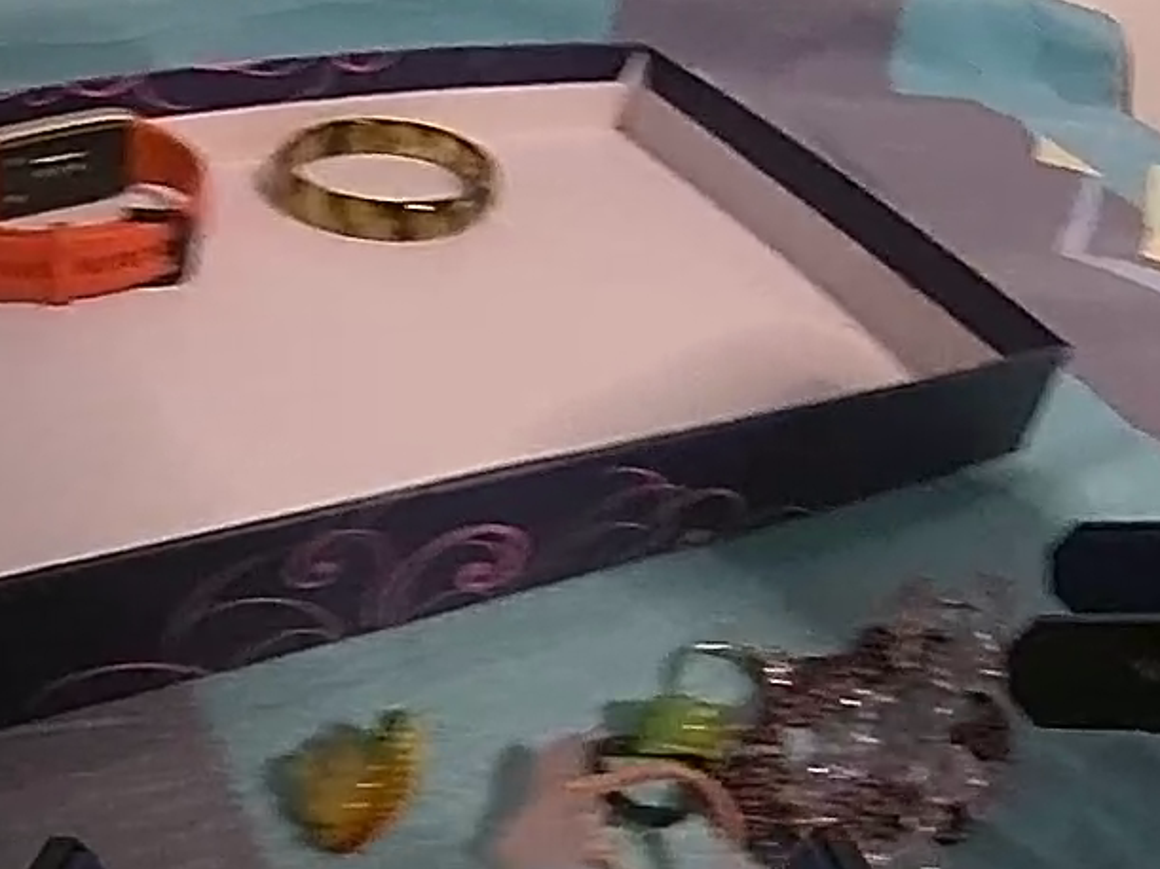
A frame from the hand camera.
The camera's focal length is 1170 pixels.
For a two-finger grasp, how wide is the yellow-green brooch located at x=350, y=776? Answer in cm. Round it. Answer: 2 centimeters
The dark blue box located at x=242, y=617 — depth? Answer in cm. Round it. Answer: 18 centimeters
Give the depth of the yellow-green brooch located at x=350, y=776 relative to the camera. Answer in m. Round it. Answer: 0.16 meters
